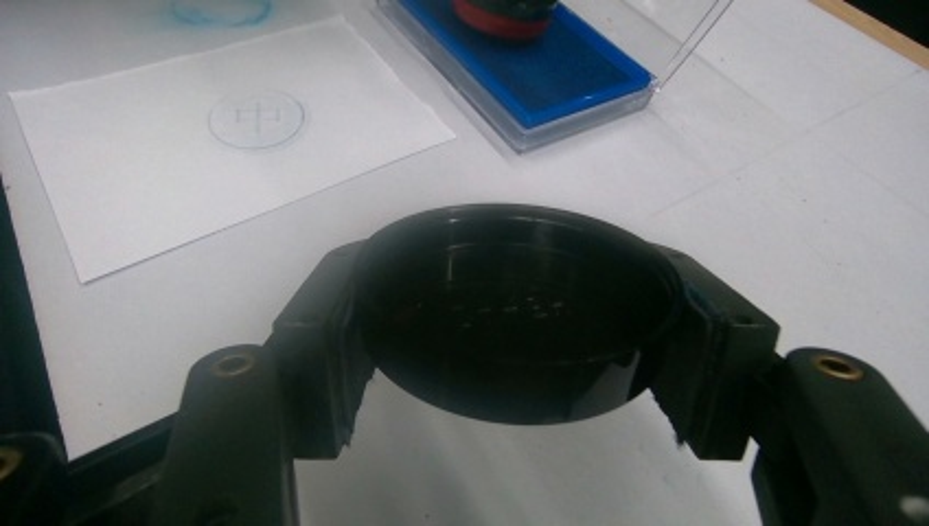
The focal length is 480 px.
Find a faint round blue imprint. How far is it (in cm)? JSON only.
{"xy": [257, 115], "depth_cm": 20.5}
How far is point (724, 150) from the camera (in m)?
0.238
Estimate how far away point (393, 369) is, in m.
0.080
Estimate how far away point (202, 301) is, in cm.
15.3
